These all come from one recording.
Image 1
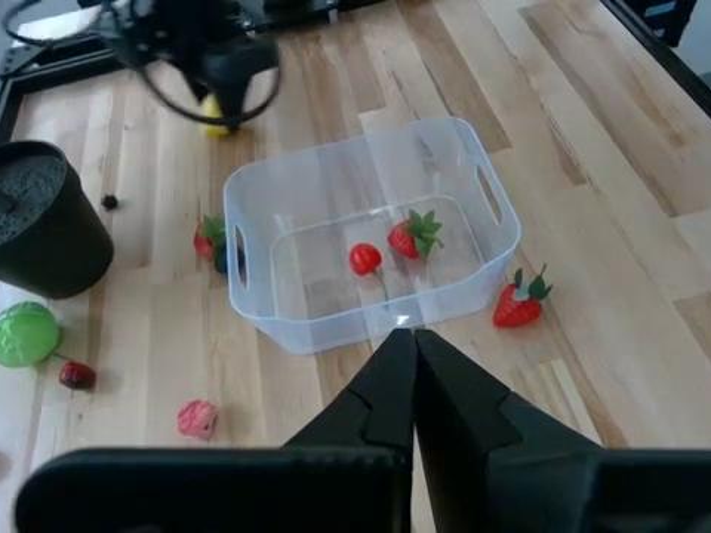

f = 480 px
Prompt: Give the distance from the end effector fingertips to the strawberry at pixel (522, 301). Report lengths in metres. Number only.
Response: 0.257

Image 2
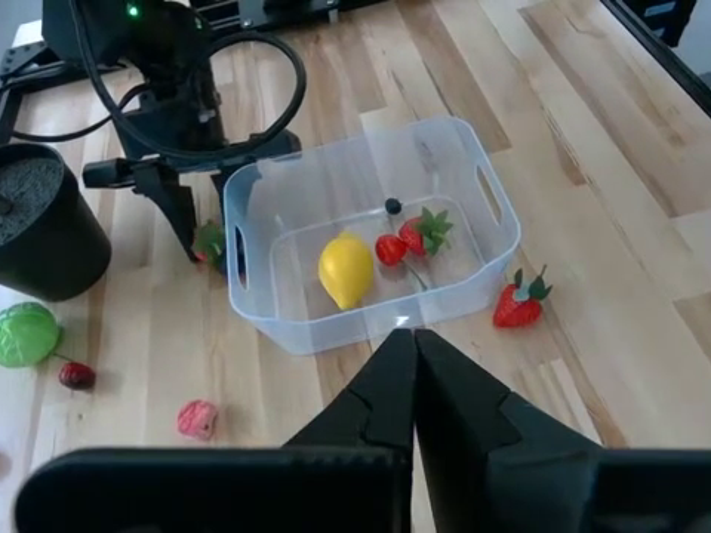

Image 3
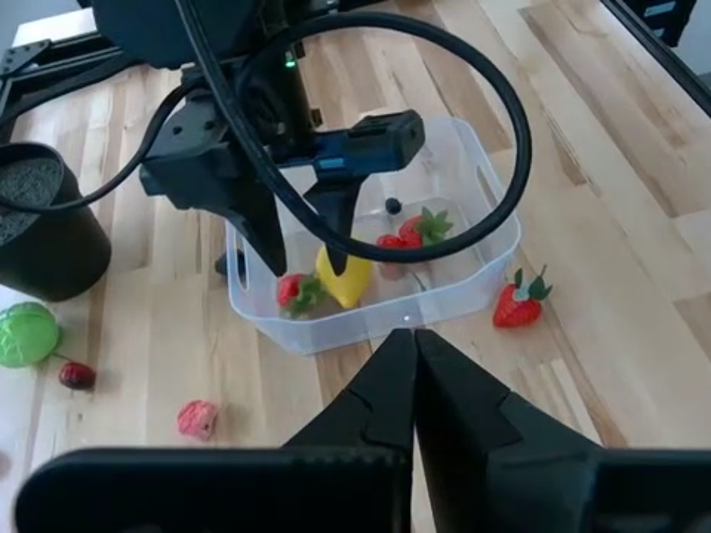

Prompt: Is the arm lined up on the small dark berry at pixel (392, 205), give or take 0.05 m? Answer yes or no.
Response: Yes

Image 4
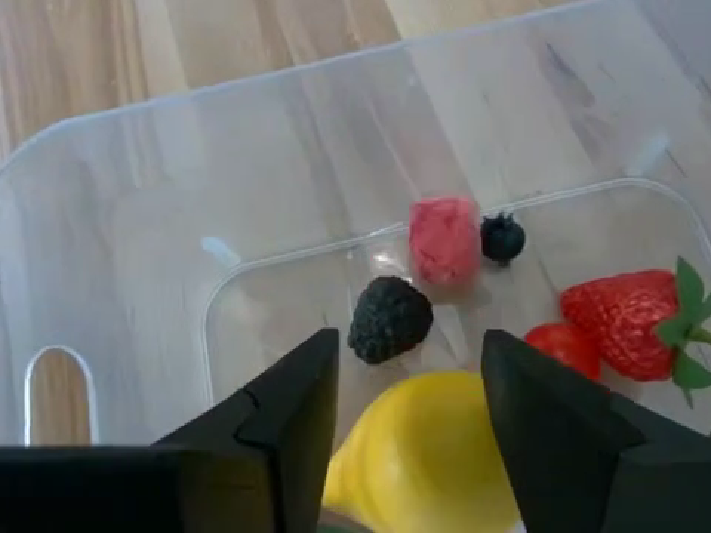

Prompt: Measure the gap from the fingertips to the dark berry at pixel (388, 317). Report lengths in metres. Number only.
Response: 0.027

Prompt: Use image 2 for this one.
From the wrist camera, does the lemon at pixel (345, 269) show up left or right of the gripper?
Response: left

